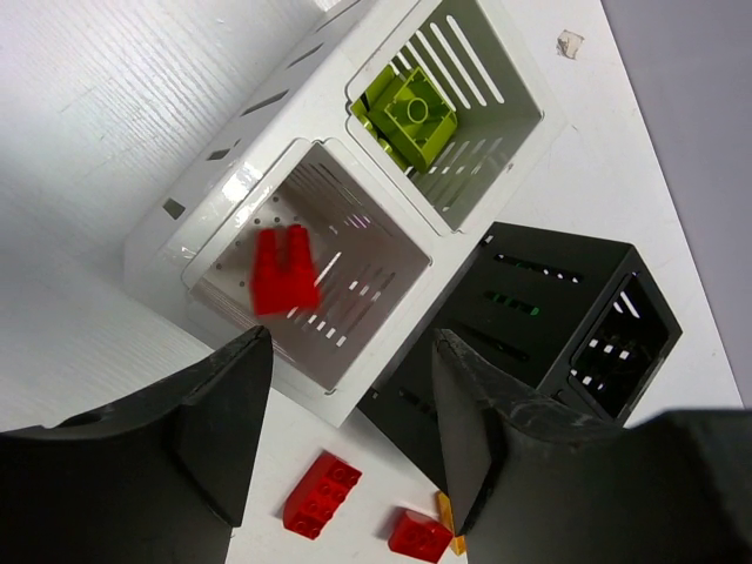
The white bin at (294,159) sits 17.0 cm from the camera.
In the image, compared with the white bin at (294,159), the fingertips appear lower.
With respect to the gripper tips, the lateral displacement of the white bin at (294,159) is 2.2 cm left.
